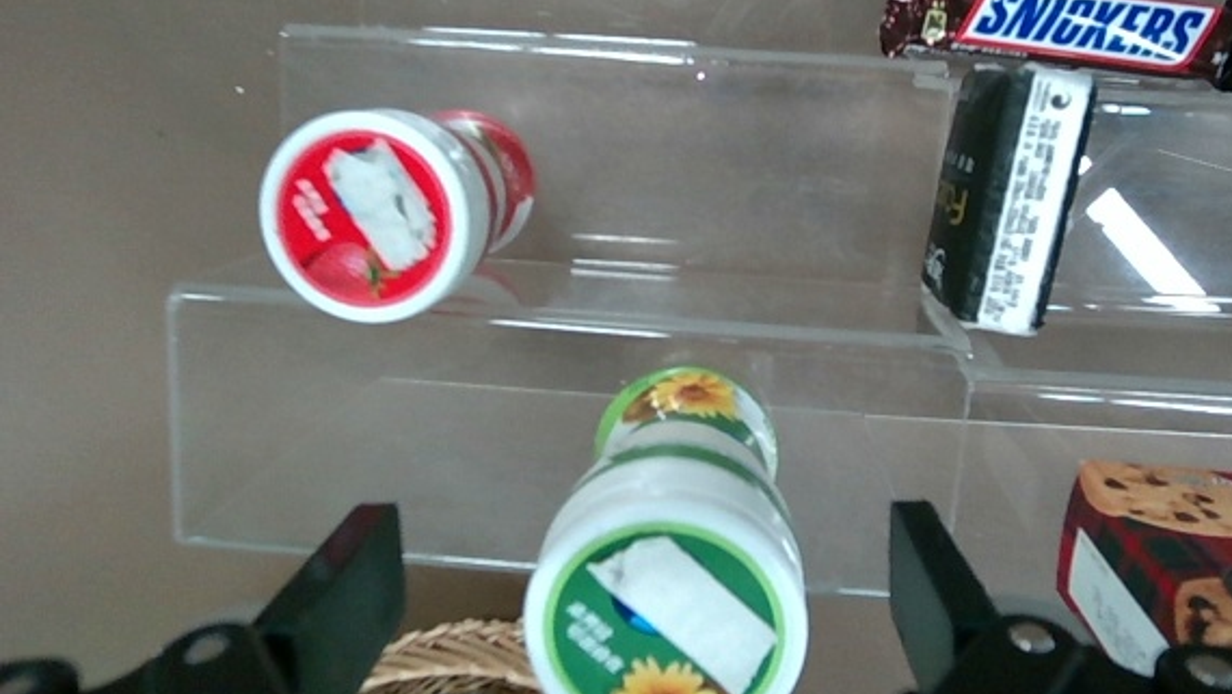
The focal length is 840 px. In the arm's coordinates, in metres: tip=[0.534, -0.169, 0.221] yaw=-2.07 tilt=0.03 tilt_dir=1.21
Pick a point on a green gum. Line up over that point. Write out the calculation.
Green gum: pixel (666, 593)
Where the gripper would land: (652, 499)
Offset right in the picture ≈ 0.003 m
Offset up in the picture ≈ -0.014 m
Picture right, in the arm's axes = (cos(yaw), sin(yaw)) = (cos(-2.07), sin(-2.07)) = (-0.479, -0.878)
Picture up, in the arm's axes = (-sin(yaw), cos(yaw)) = (0.878, -0.479)
Move = offset right × picture right + offset up × picture up = 0.003 × (-0.479, -0.878) + (-0.014) × (0.878, -0.479) = (-0.014, 0.004) m
New position = tip + move = (0.534, -0.169) + (-0.014, 0.004) = (0.520, -0.165) m
Distance to move = √((-0.014)² + 0.004²) = 0.015 m
Already lined up (within 0.02 m)? 0.015 < 0.02, so yes
